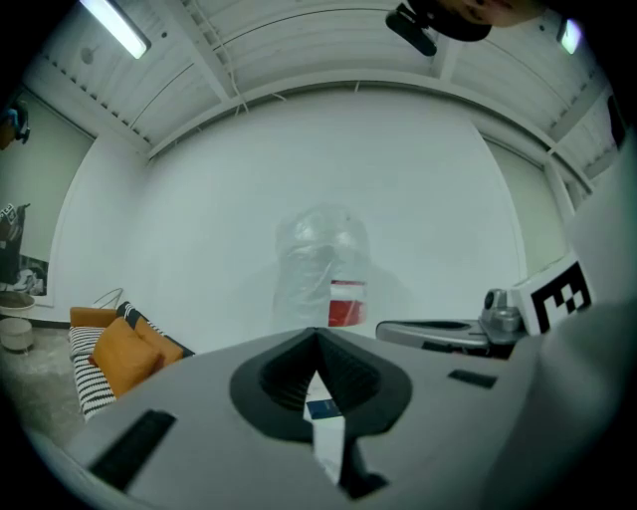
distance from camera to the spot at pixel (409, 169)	25 inches
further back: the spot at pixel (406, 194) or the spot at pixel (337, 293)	the spot at pixel (406, 194)
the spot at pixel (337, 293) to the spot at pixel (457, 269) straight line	23 inches
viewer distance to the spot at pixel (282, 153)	33 inches
